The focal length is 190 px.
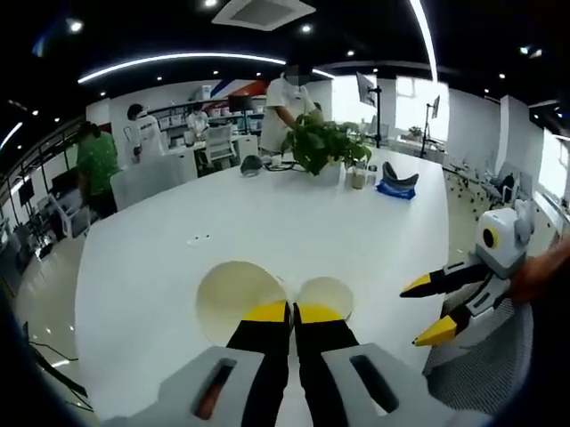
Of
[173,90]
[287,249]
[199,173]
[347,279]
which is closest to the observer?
[347,279]

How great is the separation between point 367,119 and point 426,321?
15.260 ft

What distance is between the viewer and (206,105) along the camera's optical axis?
3.586 m

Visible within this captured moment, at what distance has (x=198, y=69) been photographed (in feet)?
10.017

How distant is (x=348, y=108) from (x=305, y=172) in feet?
13.616

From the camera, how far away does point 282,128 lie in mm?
1369

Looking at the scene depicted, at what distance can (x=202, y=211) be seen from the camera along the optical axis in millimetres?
637

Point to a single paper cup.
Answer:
[239, 298]

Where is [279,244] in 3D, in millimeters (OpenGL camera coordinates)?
(-30, -80, -475)

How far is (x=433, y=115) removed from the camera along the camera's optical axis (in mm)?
1709

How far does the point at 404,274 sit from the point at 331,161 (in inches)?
22.12

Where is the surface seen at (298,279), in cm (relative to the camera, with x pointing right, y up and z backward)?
(1.6, -13.9, -37.1)

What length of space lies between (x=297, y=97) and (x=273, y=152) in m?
0.517

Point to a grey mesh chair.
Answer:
(481,374)

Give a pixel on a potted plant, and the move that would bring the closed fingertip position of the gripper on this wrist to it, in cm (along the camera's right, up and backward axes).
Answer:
(328, 142), offset (15.0, 32.8, -57.6)

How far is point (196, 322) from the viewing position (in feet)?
0.890

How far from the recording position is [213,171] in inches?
108.97

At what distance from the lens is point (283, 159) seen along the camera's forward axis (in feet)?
3.965

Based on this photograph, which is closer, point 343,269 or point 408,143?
point 343,269

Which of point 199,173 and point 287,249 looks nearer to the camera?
point 287,249
